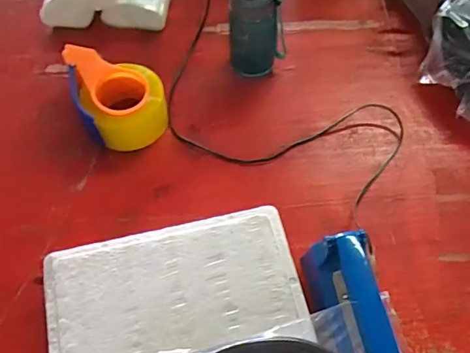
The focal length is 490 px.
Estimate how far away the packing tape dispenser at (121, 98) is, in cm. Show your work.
Opposite edges: (65, 45), (164, 132)
True size: about 19.4 cm
Size in the image = sqrt((164 - 65)^2 + (132 - 45)^2) = 132 px
Distance = focal length * true size / size in the image = 490 * 19.4 / 132 = 72.0 cm
